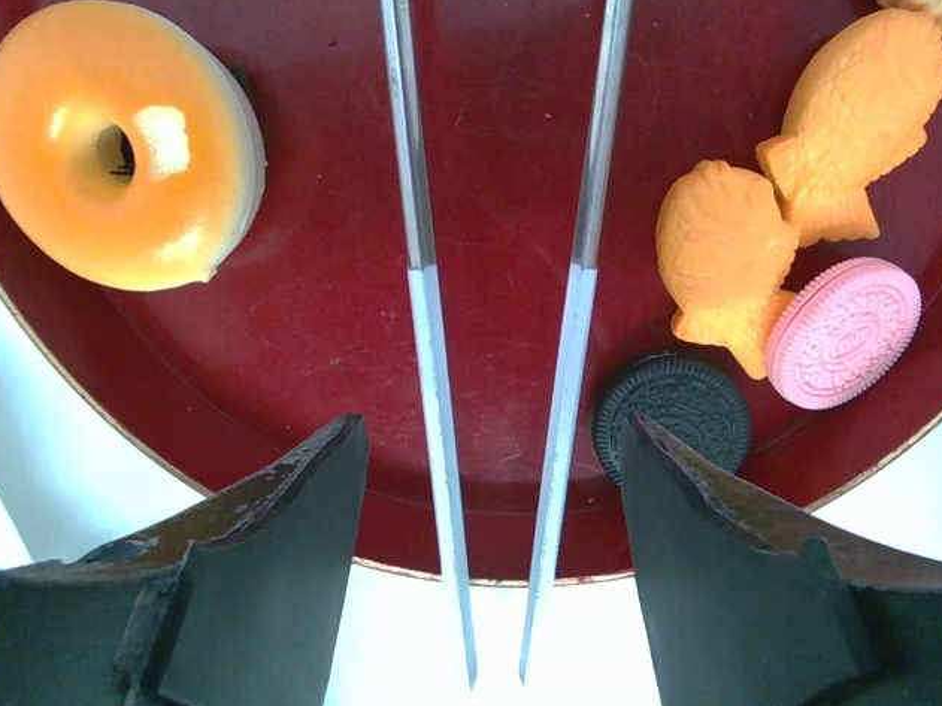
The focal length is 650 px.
To line up with the gripper, the pink sandwich biscuit must be moved to the left in this image.
Left/right direction to push the dark red round tray seen at (x=217, y=366) to the pink sandwich biscuit: right.
The sideways direction that takes the gripper away from the orange doughnut is right.
Sliding the pink sandwich biscuit over to the orange doughnut would move it in the image in this vertical direction: up.
Looking at the image, the orange doughnut is positioned relative to the dark red round tray seen at (x=217, y=366) in this vertical direction: up.
